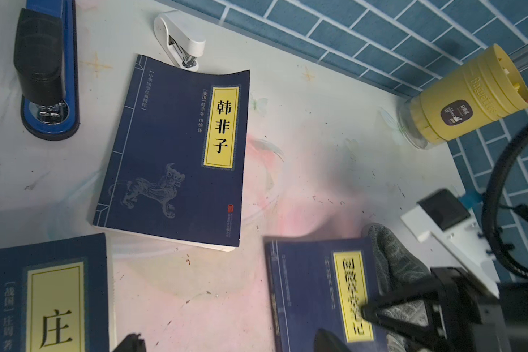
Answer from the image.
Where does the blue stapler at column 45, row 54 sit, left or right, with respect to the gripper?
Hmm, left.
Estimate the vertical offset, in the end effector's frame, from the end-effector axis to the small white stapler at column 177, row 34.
Roughly 11.7 cm up.
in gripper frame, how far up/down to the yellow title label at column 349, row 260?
Shift 10.1 cm down.
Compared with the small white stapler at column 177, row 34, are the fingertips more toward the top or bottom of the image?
The fingertips are closer to the bottom edge than the small white stapler at column 177, row 34.
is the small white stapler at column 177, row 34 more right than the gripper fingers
No
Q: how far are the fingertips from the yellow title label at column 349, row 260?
That's about 23.4 cm.
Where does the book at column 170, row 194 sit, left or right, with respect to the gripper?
Left for the book at column 170, row 194.
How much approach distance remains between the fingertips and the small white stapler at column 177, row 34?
It's 25.0 cm.
